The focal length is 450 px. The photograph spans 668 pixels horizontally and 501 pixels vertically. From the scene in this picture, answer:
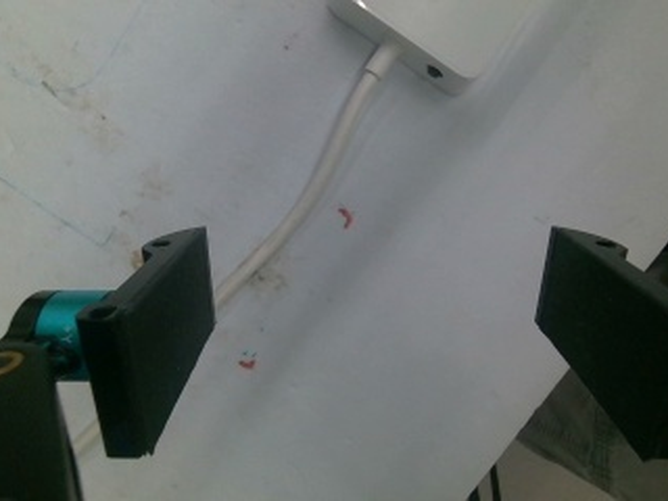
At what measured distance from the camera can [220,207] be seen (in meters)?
0.24

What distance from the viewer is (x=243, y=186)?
0.788ft

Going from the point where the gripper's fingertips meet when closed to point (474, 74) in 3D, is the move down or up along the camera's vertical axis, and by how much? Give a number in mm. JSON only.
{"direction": "up", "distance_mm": 87}

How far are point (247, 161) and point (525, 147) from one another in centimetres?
14.4

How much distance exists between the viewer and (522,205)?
23.5cm

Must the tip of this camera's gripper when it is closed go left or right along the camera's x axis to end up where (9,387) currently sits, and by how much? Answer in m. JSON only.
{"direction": "left", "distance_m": 0.053}

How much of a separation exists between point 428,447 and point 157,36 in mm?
263

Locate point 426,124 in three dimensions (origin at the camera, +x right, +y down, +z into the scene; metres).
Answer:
(0.048, -0.065, 0.234)

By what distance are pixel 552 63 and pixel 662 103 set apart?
0.197ft

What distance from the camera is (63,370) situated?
76mm

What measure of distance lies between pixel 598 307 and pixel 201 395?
21.5 centimetres

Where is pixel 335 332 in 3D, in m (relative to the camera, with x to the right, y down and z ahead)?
(0.001, 0.044, 0.244)

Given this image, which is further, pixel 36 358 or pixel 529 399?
pixel 529 399

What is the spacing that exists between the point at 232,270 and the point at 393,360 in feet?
0.33

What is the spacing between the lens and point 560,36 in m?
0.23

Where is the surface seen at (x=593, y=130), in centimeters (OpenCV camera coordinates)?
(13.3, -6.2, 23.0)

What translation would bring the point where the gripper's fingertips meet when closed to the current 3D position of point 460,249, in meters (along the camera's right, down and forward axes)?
(0.056, -0.008, 0.124)

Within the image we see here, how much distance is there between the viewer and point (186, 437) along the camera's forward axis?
252mm

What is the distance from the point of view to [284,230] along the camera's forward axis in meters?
0.24

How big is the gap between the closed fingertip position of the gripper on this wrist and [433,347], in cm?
14.3

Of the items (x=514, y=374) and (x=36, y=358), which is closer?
(x=36, y=358)

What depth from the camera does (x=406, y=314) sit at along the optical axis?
242mm

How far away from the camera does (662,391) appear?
7.2 centimetres

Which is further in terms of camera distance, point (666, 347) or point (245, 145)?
point (245, 145)

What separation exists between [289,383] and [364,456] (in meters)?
0.06
